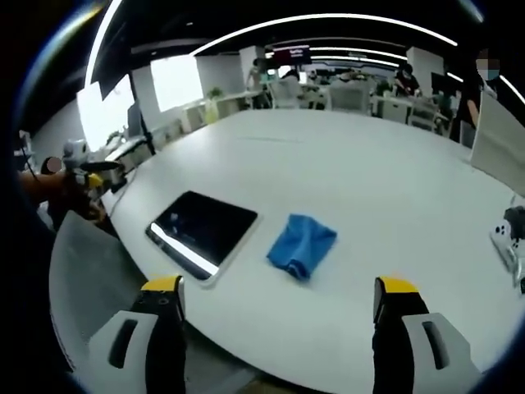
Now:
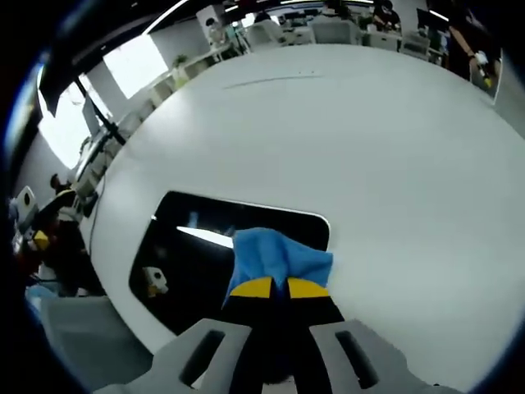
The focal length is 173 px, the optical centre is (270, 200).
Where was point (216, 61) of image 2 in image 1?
[246, 103]
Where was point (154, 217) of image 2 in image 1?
[175, 201]
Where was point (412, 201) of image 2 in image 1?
[313, 214]
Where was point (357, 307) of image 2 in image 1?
[260, 252]
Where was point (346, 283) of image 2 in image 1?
[258, 240]
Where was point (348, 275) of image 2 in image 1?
[260, 237]
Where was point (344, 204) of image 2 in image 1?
[272, 210]
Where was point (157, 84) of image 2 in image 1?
[189, 108]
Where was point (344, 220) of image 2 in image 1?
[269, 216]
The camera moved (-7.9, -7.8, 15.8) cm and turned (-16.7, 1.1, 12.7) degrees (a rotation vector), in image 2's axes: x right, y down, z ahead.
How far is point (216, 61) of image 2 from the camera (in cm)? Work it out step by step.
Same point in image 1: (246, 103)
Lens distortion: too large to triangulate
Estimated depth ≈ 330.0 cm
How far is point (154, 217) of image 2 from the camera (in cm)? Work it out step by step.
Same point in image 1: (175, 201)
Lens distortion: too large to triangulate
Estimated depth ≈ 20.6 cm
